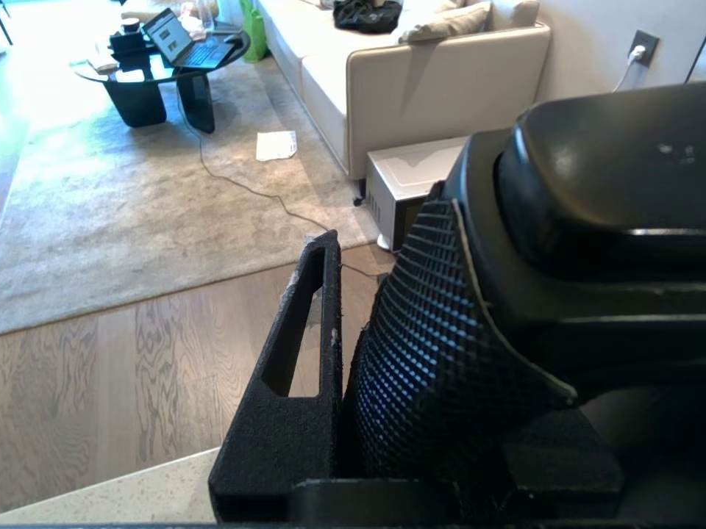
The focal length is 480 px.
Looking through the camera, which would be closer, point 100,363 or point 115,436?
point 115,436

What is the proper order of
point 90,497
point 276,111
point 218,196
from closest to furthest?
point 90,497, point 218,196, point 276,111

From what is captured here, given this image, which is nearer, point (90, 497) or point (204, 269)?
point (90, 497)

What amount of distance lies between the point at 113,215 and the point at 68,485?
3.909 feet

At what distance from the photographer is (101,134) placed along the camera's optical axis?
2.56m

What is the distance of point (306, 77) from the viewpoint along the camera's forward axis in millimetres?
2167

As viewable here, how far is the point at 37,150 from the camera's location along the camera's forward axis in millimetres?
2451

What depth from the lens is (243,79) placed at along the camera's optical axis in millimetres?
2963

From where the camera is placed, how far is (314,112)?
2261 mm

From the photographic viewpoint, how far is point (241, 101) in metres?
2.77

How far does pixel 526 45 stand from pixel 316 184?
1.00m

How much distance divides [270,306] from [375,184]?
1.957 ft

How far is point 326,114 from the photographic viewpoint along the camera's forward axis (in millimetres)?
2002

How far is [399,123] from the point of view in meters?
1.80

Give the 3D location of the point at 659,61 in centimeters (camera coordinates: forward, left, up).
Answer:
(142.1, -91.0, 60.5)

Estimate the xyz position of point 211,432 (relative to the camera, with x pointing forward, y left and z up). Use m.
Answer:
(1.353, 0.410, -0.487)

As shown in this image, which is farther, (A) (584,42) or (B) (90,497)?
(A) (584,42)

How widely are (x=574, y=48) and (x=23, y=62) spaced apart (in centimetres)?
354.1

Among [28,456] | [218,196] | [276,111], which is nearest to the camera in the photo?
[28,456]

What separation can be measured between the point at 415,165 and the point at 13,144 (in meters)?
2.21

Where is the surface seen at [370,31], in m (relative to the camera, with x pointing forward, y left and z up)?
(2.402, -0.087, 1.178)

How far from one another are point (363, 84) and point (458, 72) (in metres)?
0.36

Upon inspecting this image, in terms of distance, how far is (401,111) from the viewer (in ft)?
5.81
